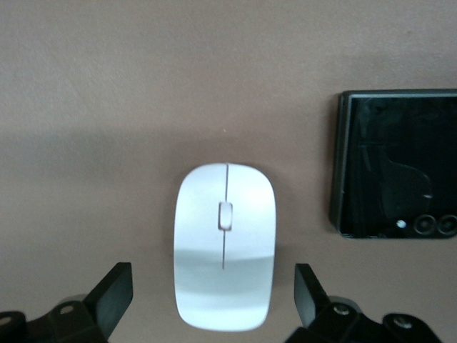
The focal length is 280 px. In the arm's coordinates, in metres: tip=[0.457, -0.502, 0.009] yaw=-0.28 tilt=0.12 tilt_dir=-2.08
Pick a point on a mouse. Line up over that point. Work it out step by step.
Mouse: at (225, 246)
Going straight down, the gripper lands at: (213, 279)
Offset right in the image ≈ 0.008 m
Offset up in the image ≈ 0.026 m
Image right, in the arm's axes = (cos(yaw), sin(yaw)) = (cos(-0.28), sin(-0.28)) = (0.961, -0.276)
Image up, in the arm's axes = (-sin(yaw), cos(yaw)) = (0.276, 0.961)
Move = offset right × image right + offset up × image up = 0.008 × (0.961, -0.276) + 0.026 × (0.276, 0.961) = (0.015, 0.023) m
New position = tip + move = (0.457, -0.502) + (0.015, 0.023) = (0.472, -0.479) m
Distance to move = √(0.015² + 0.023²) = 0.027 m
Lined up already (within 0.02 m)? 0.027 ≥ 0.02, so no
